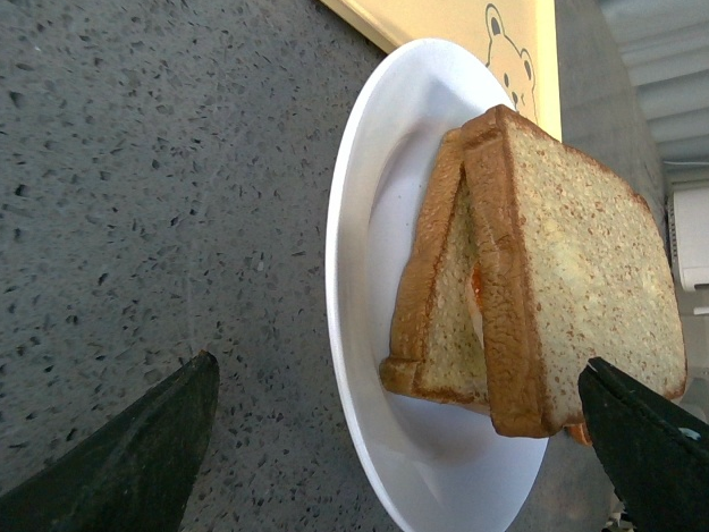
Depth reading at the surface at (326, 33) (inches)?
6.5 inches
How far does the camera sit from the surface at (47, 342) (inches)?
3.5 inches
What is the depth value of the surface at (58, 360) (inches)?
3.6 inches
Is the surface at (225, 349) in front of the surface at (506, 72), as seen from the camera? (yes/no)
yes
Identify the one closer to the camera: the surface at (298, 76) or the surface at (91, 383).
the surface at (91, 383)
Distance of the surface at (326, 33) relative to the surface at (225, 349) (inches)?
4.7 inches
